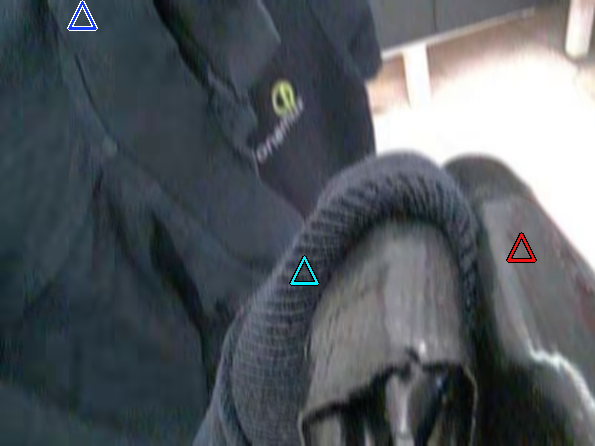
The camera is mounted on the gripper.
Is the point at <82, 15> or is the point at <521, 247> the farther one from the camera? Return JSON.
{"value": "point at <82, 15>"}

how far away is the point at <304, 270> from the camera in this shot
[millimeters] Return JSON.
{"value_mm": 72}

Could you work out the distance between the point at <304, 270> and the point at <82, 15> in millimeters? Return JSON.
{"value_mm": 196}

